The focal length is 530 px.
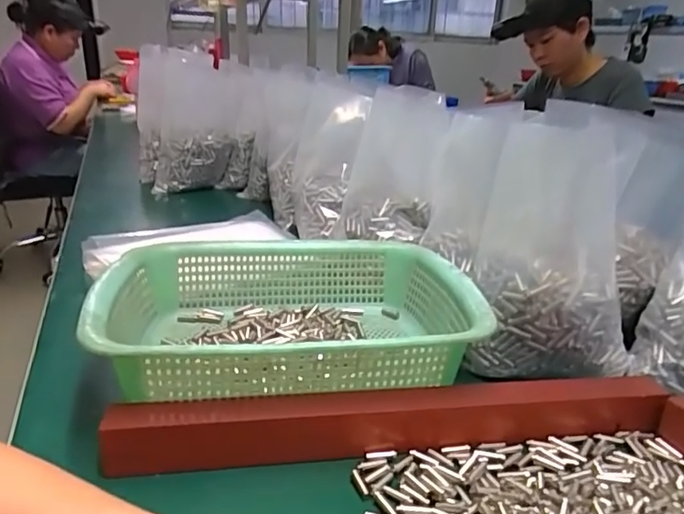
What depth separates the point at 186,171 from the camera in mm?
967

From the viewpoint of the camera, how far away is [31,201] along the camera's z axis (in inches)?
87.62

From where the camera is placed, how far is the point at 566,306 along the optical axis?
406 millimetres

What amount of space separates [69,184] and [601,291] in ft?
7.166

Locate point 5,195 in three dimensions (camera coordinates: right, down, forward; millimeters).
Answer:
(-1357, -248, 2197)

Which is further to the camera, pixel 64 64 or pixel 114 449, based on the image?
pixel 64 64

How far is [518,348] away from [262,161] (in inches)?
24.76

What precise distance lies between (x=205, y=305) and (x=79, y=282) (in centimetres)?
18.2

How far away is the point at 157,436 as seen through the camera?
330mm

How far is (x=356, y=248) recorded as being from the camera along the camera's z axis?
55.6cm

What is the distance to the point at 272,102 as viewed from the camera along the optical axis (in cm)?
113.0

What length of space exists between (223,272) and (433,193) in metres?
0.249

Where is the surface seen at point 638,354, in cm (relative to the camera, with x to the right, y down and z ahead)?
(26.8, 8.8, 46.8)

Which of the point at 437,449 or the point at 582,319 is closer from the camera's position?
the point at 437,449

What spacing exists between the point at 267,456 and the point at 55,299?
1.114 ft

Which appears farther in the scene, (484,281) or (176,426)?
(484,281)

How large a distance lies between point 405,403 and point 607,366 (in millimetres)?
199

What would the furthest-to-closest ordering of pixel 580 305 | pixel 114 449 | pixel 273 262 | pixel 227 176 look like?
pixel 227 176
pixel 273 262
pixel 580 305
pixel 114 449

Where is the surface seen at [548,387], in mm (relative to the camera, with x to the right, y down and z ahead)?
(153, 97, 386)

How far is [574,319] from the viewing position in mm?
412

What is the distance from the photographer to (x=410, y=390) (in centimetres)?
37.8

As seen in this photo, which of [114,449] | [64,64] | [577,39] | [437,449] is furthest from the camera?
[64,64]

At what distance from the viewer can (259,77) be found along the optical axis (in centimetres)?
107.3
